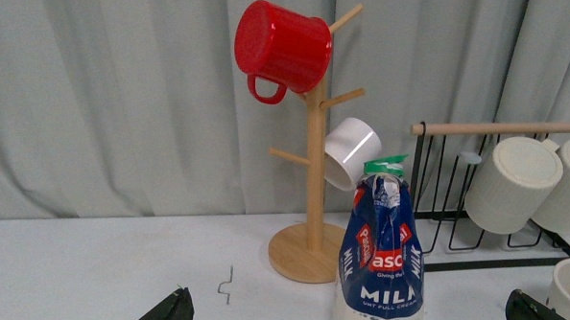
The sideways correction needed to align the end effector with the milk is 0.04 meters to the right.
The approach depth from the fingertips to the milk is about 0.13 meters.
